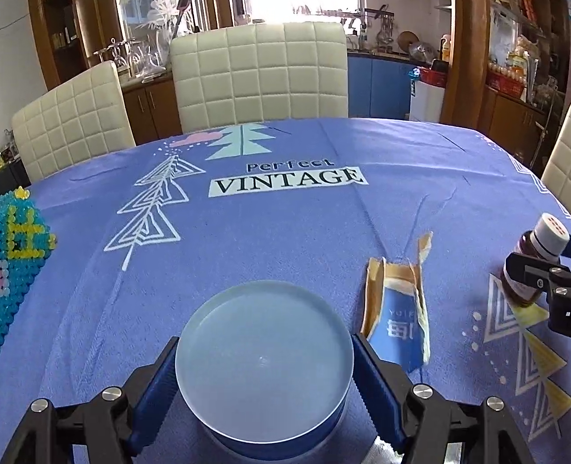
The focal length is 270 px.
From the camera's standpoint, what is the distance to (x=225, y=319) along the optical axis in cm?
10.8

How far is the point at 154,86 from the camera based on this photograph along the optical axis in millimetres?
1058

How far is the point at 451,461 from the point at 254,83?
660 mm

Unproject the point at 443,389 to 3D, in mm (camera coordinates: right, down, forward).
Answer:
(94, 86, 119)

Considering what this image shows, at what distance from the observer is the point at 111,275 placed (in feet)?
0.644

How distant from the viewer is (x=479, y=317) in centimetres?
15.2

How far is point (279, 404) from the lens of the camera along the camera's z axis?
8.0 cm

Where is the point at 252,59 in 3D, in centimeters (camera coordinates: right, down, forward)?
(-6.4, -38.5, 51.3)

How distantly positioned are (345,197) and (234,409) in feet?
0.713

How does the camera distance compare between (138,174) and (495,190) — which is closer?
(495,190)

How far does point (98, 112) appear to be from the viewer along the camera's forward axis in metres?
0.525

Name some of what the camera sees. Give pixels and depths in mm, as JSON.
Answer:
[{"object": "torn blue wrapper", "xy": [398, 316], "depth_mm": 155}, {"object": "blue tablecloth", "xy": [267, 232], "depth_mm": 226}, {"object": "upturned blue cup", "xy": [263, 365], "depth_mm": 92}]

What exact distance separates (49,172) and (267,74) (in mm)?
667

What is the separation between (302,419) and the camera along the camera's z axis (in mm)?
76

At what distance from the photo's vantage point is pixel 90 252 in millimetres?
221

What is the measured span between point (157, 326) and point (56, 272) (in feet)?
0.510

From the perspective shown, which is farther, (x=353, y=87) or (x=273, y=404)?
(x=353, y=87)

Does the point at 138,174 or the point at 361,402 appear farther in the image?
the point at 138,174
